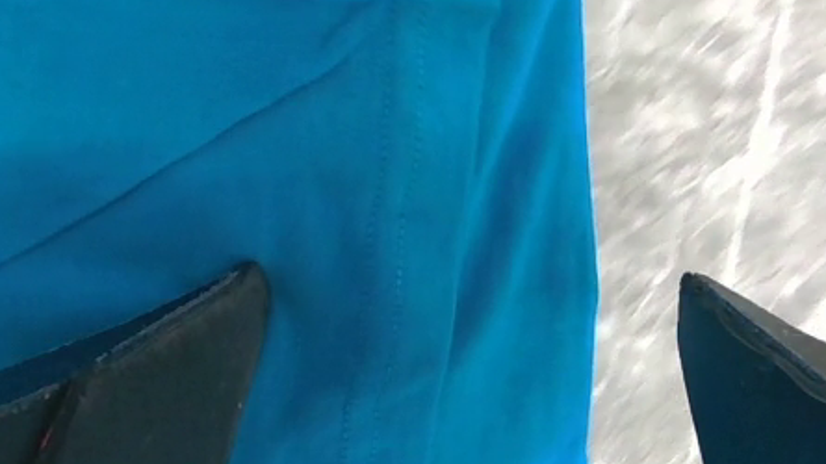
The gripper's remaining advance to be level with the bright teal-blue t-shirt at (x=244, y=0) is 0.038m.
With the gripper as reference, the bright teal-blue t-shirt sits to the left.
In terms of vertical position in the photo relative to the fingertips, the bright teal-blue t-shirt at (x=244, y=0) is further up.
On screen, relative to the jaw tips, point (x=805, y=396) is lower.
